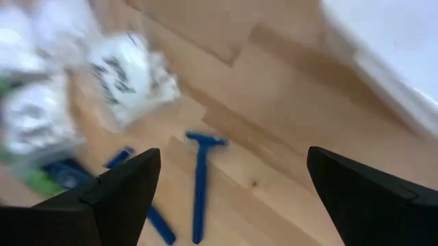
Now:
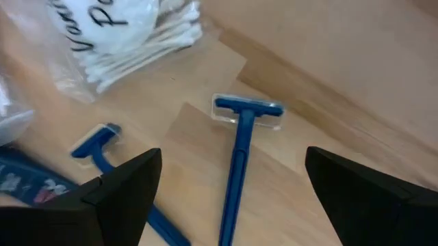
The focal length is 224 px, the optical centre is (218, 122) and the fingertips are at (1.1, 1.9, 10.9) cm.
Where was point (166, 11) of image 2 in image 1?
[156, 82]
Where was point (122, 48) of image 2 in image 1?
[134, 103]
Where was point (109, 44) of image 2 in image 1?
[126, 101]
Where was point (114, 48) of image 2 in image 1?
[129, 103]
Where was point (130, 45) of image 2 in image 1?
[137, 101]
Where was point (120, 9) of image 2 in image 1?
[131, 83]
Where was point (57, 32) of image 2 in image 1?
[101, 92]
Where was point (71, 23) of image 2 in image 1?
[107, 90]
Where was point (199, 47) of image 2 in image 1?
[178, 101]
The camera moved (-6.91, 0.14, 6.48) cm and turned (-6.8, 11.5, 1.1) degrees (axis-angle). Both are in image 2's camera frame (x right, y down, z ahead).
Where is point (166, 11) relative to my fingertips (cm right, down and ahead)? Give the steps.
Match in image 1: (156, 82)
Lens distortion: small
With the camera's turn undone = (156, 82) rotated by (6.8, -11.5, -1.1) degrees = (100, 51)
Parallax in x = 100 − 166 = -66 px
Pixels from centre = 100 − 218 = -118 px
Depth = (focal length × move right − pixels from centre × move ahead) / parallax = (224 × (-6.91) − (-118) × 6.48) / (-66) = (-1547.84 − (-764.64)) / (-66) = -783.2 / (-66) = 11.9 cm
Right of the camera = (x − centre x) × depth / focal length = (166 − 218) × 11.9 / 224 = -2.8 cm
Down from the camera = (y − centre y) × depth / focal length = (11 − 122) × 11.9 / 224 = -5.9 cm
From the fingertips = (right, down, depth) − fingertips = (-2.8, -5.9, 11.9) − (1.1, 1.9, 10.9) = (-3.9, -7.8, 1.0) cm
Between the fingers? no
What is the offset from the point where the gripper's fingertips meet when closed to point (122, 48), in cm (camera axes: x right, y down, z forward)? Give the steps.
Match in image 1: (134, 103)
Lens distortion: small
With the camera's turn undone = (134, 103) rotated by (6.8, -11.5, -1.1) degrees = (75, 75)
Parallax in x = 75 − 122 = -47 px
Pixels from centre = 75 − 218 = -143 px
Depth = (focal length × move right − pixels from centre × move ahead) / parallax = (224 × (-6.91) − (-143) × 6.48) / (-47) = (-1547.84 − (-926.64)) / (-47) = -621.2 / (-47) = 13.2 cm
Right of the camera = (x − centre x) × depth / focal length = (122 − 218) × 13.2 / 224 = -5.7 cm
Down from the camera = (y − centre y) × depth / focal length = (48 − 122) × 13.2 / 224 = -4.4 cm
From the fingertips = (right, down, depth) − fingertips = (-5.7, -4.4, 13.2) − (1.1, 1.9, 10.9) = (-6.8, -6.3, 2.3) cm
Between the fingers? no
